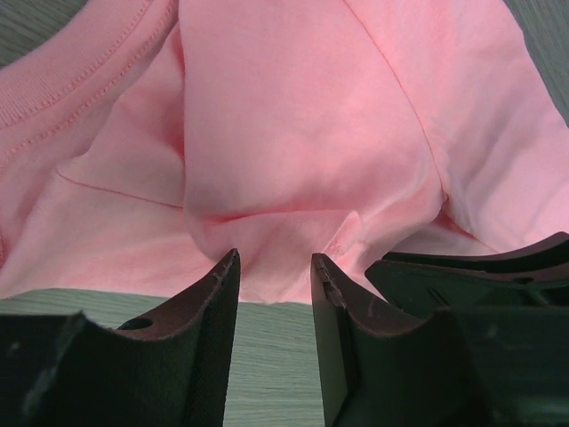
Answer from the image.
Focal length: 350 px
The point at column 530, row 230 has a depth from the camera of 32.3 centimetres.
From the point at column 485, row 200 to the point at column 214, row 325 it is 25.8 centimetres.
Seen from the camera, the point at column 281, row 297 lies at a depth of 20.0 centimetres.
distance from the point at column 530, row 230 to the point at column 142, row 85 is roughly 34.8 centimetres
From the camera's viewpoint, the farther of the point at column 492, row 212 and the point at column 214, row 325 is the point at column 492, row 212.
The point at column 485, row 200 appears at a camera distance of 27.1 centimetres.
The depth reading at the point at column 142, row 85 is 12.7 centimetres.
